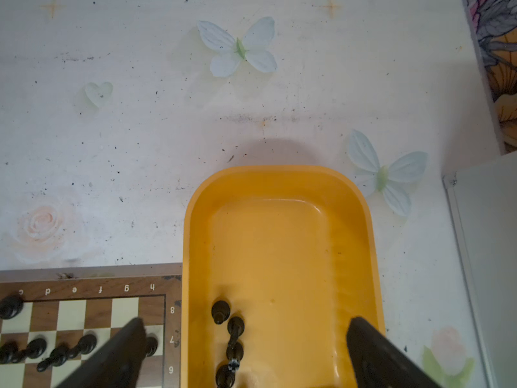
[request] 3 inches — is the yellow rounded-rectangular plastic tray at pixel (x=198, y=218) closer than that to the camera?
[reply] No.
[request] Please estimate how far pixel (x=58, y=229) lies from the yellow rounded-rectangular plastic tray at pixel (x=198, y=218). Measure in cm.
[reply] 16.9 centimetres.
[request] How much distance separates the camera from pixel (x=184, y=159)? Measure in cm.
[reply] 25.8 centimetres.
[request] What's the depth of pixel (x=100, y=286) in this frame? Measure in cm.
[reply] 20.6 centimetres.
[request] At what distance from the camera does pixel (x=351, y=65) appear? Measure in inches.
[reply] 12.2 inches.
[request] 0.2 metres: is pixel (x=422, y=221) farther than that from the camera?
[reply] Yes.
